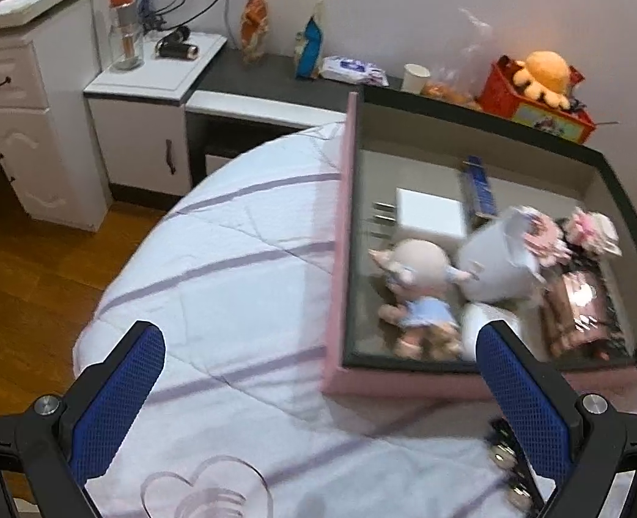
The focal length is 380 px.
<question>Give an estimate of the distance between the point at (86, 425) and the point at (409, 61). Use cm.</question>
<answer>118.8</answer>
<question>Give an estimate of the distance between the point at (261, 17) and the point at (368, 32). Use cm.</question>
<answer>32.0</answer>
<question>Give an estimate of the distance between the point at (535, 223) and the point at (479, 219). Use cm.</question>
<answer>4.9</answer>
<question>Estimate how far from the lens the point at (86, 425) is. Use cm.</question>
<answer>6.4</answer>
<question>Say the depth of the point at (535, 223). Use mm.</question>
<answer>267</answer>
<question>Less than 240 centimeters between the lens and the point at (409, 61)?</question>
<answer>yes</answer>
